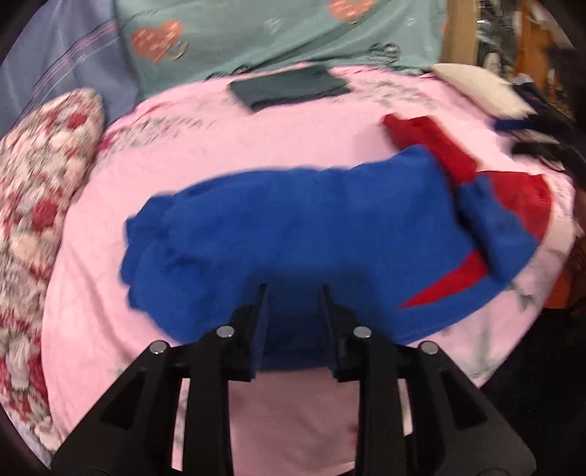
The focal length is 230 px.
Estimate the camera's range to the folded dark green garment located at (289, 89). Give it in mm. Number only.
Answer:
409
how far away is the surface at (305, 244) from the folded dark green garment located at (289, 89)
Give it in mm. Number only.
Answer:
394
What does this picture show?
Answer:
A black gripper reaches over a rumpled blue garment with red parts on a pink printed sheet, with a folded dark green cloth and other fabrics around it.
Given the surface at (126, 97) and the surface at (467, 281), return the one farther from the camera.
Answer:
surface at (126, 97)
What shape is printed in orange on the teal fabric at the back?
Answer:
It has orange hearts printed on it.
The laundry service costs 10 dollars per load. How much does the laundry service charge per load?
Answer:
10 dollars
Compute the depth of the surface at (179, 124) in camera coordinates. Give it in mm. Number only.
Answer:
384
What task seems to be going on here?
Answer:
Folding clothes
